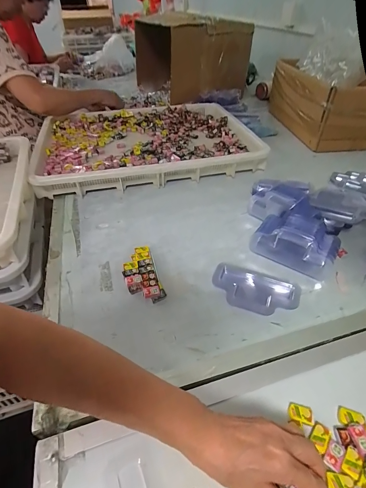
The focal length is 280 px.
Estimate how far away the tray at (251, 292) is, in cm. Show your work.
Opposite edges: (212, 278), (298, 305)
True size ≈ 15.2 cm
Apparent size = sqrt((298 - 212)^2 + (305 - 278)^2) = 90 px
Distance from the camera = focal length * true size / apparent size = 280 * 15.2 / 90 = 47.3 cm
